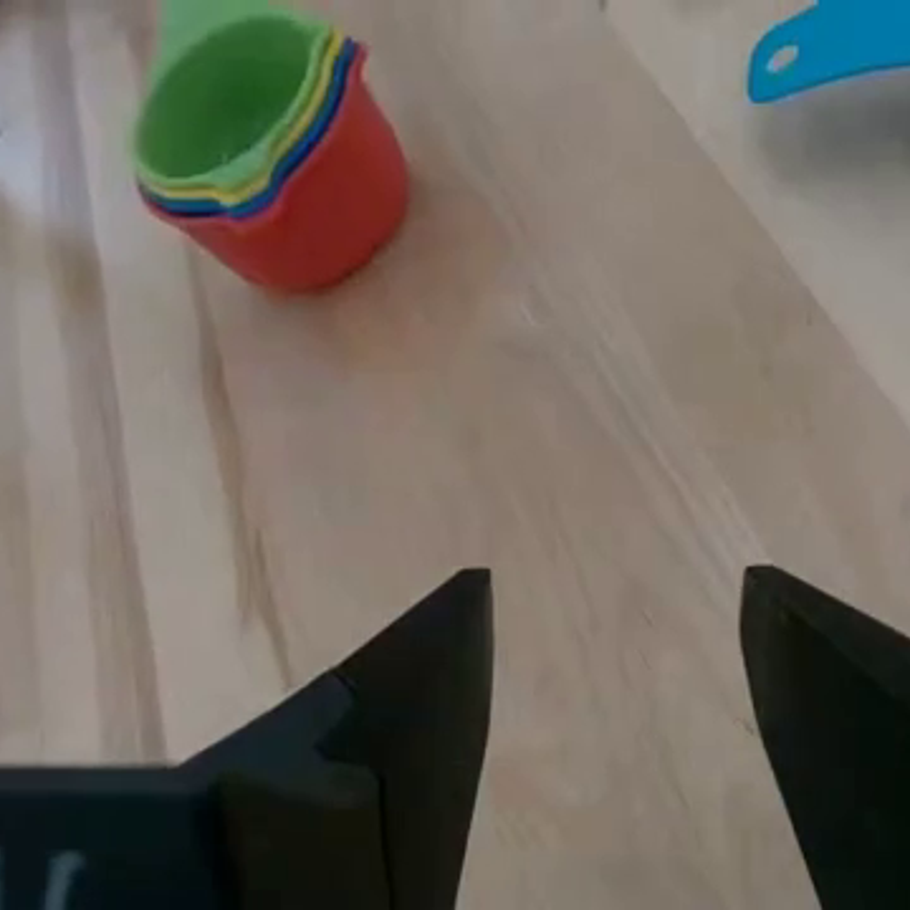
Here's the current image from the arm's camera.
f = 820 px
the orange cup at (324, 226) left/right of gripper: Left
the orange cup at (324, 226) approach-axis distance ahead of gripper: 178 millimeters
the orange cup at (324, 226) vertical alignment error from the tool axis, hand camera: 34 millimeters up
